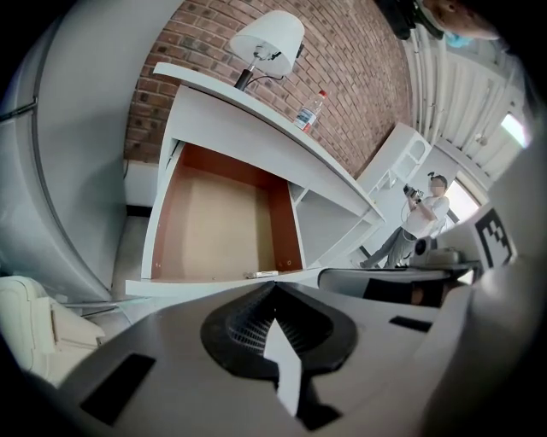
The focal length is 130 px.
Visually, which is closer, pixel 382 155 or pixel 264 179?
pixel 264 179

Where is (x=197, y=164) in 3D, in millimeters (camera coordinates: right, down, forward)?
(-196, -139, 297)

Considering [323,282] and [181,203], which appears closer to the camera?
[323,282]

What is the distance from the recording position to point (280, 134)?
20.5 cm

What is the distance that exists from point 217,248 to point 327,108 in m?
1.10

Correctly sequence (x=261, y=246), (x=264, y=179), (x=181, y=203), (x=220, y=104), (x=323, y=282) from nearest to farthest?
(x=323, y=282) < (x=220, y=104) < (x=181, y=203) < (x=261, y=246) < (x=264, y=179)

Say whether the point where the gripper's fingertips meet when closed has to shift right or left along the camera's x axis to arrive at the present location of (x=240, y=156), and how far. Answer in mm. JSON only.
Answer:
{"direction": "left", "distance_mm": 64}

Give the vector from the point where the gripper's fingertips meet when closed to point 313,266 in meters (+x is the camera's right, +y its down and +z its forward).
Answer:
(0.339, 0.372, 0.916)

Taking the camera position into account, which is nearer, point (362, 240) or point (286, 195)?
point (286, 195)

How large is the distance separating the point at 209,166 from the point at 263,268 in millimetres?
308

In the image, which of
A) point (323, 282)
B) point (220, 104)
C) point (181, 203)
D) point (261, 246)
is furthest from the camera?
point (261, 246)

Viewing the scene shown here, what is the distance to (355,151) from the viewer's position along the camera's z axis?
1.18 m

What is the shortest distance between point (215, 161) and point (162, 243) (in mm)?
233

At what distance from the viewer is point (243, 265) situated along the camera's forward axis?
0.29 metres

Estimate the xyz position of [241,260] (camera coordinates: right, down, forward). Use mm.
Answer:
(-74, 105, 294)

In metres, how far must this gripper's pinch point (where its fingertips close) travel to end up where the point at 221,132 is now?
0.21

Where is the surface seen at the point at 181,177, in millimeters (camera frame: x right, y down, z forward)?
(-226, -97, 274)

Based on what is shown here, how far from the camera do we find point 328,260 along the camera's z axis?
3.440ft

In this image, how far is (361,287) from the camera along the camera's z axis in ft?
0.26

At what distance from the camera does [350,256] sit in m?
1.84

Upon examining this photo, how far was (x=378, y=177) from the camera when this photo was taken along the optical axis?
127.2 centimetres

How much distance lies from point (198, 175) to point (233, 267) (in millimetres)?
254

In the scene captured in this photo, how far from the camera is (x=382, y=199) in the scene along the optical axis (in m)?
2.03

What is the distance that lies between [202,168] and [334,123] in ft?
3.49

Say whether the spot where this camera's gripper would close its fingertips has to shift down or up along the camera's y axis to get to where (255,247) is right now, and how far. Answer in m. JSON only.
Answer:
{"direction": "down", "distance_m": 0.029}

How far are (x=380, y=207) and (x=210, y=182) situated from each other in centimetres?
287.1

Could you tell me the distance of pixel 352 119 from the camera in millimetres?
865
